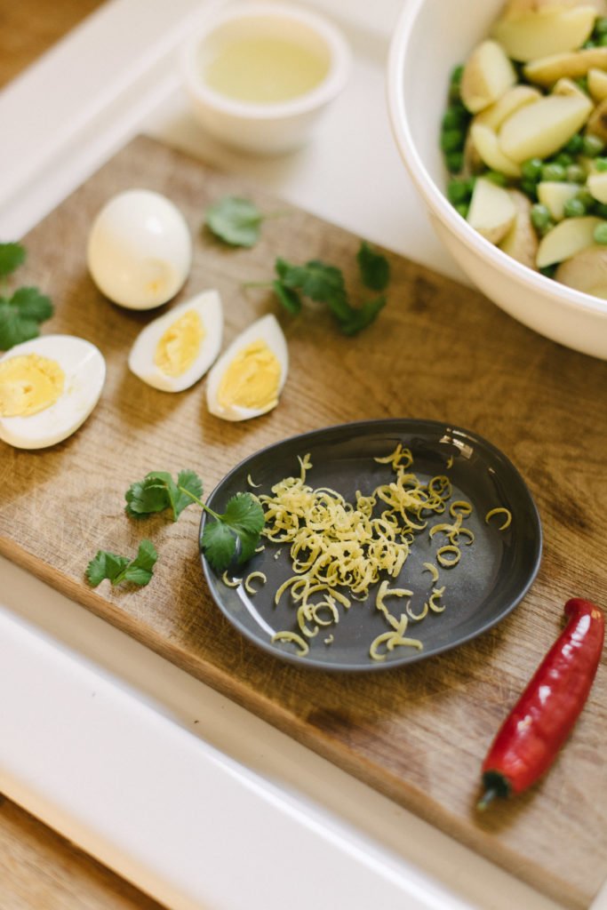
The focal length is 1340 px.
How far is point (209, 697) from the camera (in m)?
0.540
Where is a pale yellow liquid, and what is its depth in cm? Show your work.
Position in the image: (265, 70)
Edge pixels: (204, 71), (328, 68)
Size in the image = √((328 - 204)² + (71 - 68)²) = 124 px
Physical size ≈ 6.3 cm
Depth = focal length · physical size / size in the image = 1340 · 6.3 / 124 = 68.1 cm
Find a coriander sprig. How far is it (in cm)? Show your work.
Position in the image: (332, 288)
Edge pixels: (247, 284), (383, 290)
Size in the image = √((383 - 247)² + (290 - 284)²) = 136 px
Physical size ≈ 6.3 cm
Depth = focal length · physical size / size in the image = 1340 · 6.3 / 136 = 62.1 cm
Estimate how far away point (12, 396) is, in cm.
57.3
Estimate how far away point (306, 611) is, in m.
0.531
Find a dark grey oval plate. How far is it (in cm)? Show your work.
Position in the image: (354, 471)
Edge pixels: (203, 570), (537, 518)
Size in the image = √((537 - 203)² + (570 - 518)²) = 338 px
Physical size ≈ 13.8 cm
Depth = focal length · physical size / size in the image = 1340 · 13.8 / 338 = 54.7 cm
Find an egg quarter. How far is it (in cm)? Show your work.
Position in the image: (250, 372)
Edge pixels: (223, 419), (277, 321)
Size in the image = √((277 - 223)² + (419 - 321)²) = 112 px
Physical size ≈ 4.9 cm
Depth = focal length · physical size / size in the image = 1340 · 4.9 / 112 = 58.6 cm
